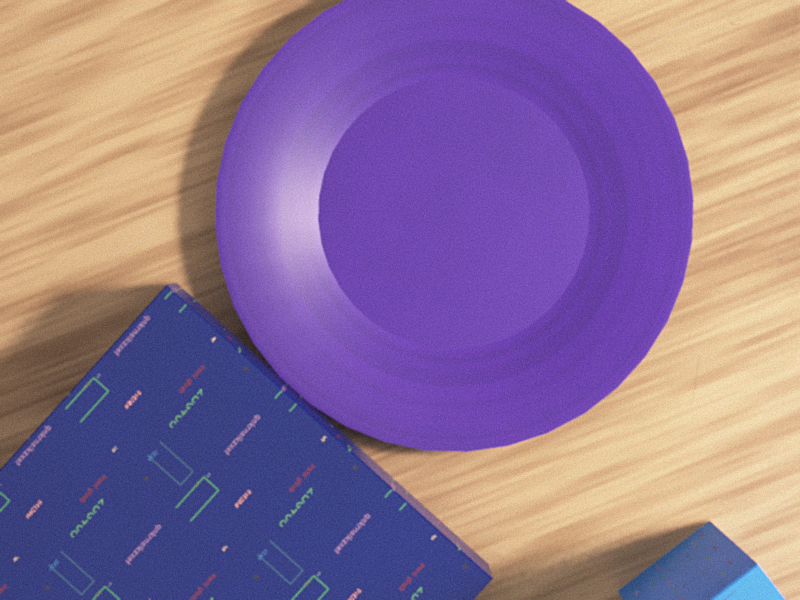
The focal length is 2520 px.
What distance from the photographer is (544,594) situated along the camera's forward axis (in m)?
1.261

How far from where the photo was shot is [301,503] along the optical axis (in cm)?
120.4

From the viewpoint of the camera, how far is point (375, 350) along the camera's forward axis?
4.100 feet

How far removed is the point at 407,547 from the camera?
3.953 feet

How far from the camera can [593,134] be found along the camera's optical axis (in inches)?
49.09

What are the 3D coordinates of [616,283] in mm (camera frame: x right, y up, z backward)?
(107, 8, -1246)

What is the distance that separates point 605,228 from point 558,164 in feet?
0.130

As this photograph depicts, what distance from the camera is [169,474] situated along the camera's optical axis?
1204 millimetres

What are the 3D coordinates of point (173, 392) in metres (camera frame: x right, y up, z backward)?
(-0.108, -0.044, -1.203)

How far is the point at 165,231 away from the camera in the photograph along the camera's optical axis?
4.120ft

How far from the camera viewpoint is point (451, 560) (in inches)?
47.45

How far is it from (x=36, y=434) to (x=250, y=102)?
19.3 cm

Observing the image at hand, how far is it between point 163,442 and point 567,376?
20.2cm

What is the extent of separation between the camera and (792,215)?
1.256 metres

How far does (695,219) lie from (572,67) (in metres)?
0.098

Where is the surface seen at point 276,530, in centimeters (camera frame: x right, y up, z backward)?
(-5.9, -11.0, -120.5)

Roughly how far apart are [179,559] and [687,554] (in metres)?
0.245

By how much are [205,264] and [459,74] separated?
15.8 cm
